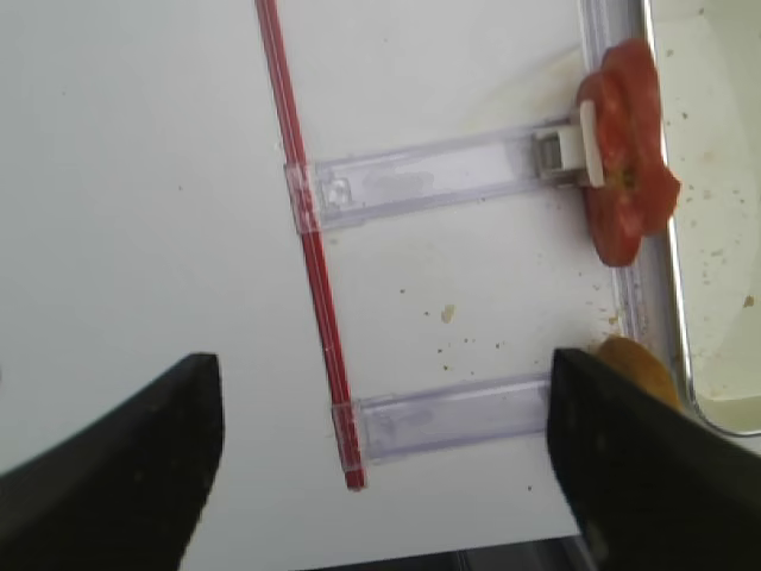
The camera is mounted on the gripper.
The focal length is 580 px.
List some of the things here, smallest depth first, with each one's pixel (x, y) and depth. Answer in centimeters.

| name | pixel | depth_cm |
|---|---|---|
| orange-brown round object | [626, 356] | 26.4 |
| clear plastic strip | [605, 24] | 30.1 |
| red rod | [274, 44] | 31.0 |
| clear plastic strip | [326, 195] | 32.0 |
| clear plastic strip | [391, 427] | 33.7 |

